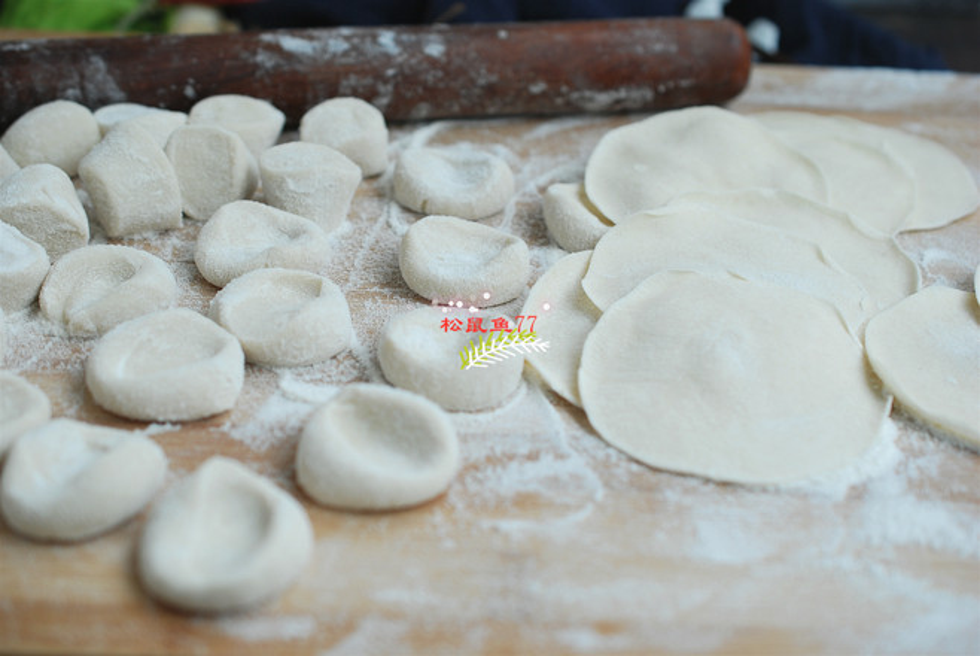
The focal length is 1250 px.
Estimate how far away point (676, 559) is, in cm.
30.5
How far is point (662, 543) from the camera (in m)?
0.309
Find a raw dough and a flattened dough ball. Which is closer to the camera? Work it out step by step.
Raw dough: at (729, 382), depth ≈ 33.8 cm
Flattened dough ball: at (222, 540), depth ≈ 29.3 cm
Compare the depths: 29.3 < 33.8
Closer: flattened dough ball
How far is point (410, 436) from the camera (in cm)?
32.3
